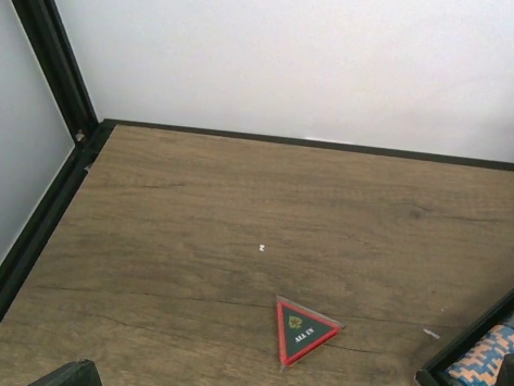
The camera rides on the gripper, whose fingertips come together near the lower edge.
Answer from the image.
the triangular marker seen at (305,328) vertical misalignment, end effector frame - 16.8 centimeters down.
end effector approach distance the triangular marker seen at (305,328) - 23.5 centimeters.
